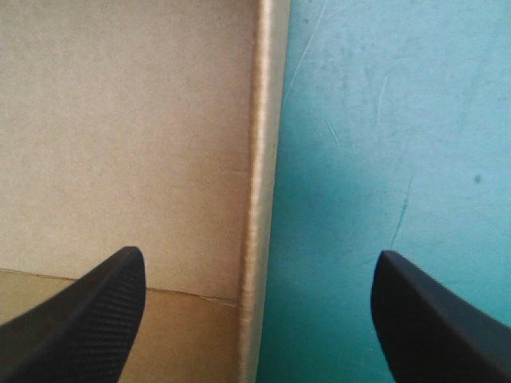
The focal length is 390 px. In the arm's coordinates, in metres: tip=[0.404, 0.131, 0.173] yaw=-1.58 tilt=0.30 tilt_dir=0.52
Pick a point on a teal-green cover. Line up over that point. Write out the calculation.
Teal-green cover: pixel (394, 145)
Spot straight below the gripper: (282, 216)
Offset right in the image ≈ 0.056 m
Offset up in the image ≈ 0.040 m
Image right, in the arm's axes = (cos(yaw), sin(yaw)) = (cos(-1.58), sin(-1.58)) = (-0.009, -1.000)
Image up, in the arm's axes = (-sin(yaw), cos(yaw)) = (1.000, -0.009)
Move = offset right × image right + offset up × image up = 0.056 × (-0.009, -1.000) + 0.040 × (1.000, -0.009) = (0.039, -0.056) m
New position = tip + move = (0.404, 0.131) + (0.039, -0.056) = (0.443, 0.075) m
Distance to move = √(0.039² + (-0.056)²) = 0.068 m
Lined up before the move (within 0.02 m)? 0.068 ≥ 0.02, so no
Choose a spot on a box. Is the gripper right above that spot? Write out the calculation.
Box: pixel (140, 105)
Spot straight below the gripper: (282, 216)
Offset right in the image ≈ -0.077 m
Offset up in the image ≈ 0.056 m
Image right, in the arm's axes = (cos(yaw), sin(yaw)) = (cos(-1.58), sin(-1.58)) = (-0.009, -1.000)
Image up, in the arm's axes = (-sin(yaw), cos(yaw)) = (1.000, -0.009)
Move = offset right × image right + offset up × image up = -0.077 × (-0.009, -1.000) + 0.056 × (1.000, -0.009) = (0.057, 0.076) m
New position = tip + move = (0.404, 0.131) + (0.057, 0.076) = (0.461, 0.207) m
Distance to move = √(0.057² + 0.076²) = 0.095 m
Lined up (within 0.02 m)? 0.095 ≥ 0.02, so no
